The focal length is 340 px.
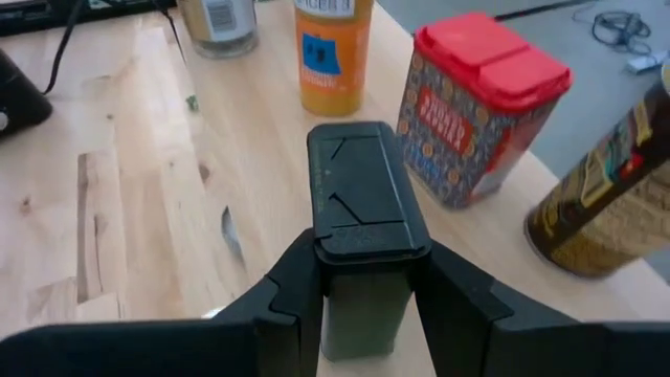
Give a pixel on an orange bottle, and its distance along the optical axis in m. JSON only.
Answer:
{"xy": [334, 47], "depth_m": 0.196}

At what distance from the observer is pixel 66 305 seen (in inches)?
11.88

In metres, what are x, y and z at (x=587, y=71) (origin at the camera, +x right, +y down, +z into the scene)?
(1.386, -0.655, 1.851)

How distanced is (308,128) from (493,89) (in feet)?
0.42

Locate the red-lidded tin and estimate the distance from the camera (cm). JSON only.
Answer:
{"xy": [476, 105], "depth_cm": 14.5}

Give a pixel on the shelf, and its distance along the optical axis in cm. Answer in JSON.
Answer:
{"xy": [137, 157], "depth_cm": 40.5}

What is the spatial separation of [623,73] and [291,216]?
2393 millimetres

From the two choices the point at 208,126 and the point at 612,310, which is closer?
the point at 612,310

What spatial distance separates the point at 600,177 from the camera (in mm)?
141

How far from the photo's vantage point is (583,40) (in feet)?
6.67

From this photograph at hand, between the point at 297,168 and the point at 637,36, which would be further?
the point at 637,36

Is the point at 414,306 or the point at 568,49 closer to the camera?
the point at 414,306

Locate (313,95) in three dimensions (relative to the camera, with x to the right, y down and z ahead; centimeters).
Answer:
(-1.6, -6.4, 22.9)

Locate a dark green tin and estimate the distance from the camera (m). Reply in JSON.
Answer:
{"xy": [360, 226], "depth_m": 0.089}

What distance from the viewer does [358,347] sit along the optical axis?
0.439ft

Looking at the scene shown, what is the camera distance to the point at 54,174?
1.273ft

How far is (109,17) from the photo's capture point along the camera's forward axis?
59.0cm

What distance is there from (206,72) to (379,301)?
0.24 metres

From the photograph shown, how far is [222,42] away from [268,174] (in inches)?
5.08

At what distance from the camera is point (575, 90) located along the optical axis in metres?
1.75

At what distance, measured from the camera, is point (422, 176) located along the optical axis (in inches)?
7.97
